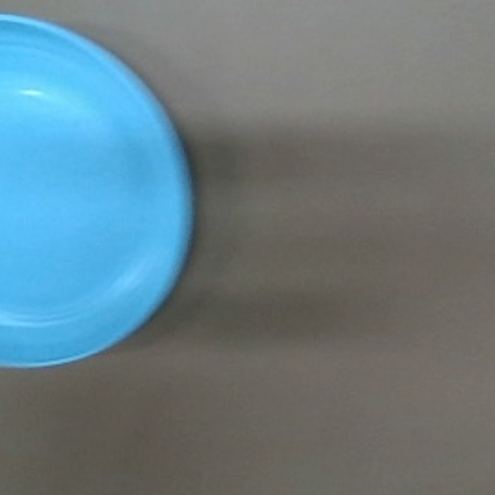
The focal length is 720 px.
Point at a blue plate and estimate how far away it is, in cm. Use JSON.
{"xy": [4, 175], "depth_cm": 40.3}
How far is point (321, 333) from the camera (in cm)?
44.1
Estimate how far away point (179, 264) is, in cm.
41.1
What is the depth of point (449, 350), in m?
0.45
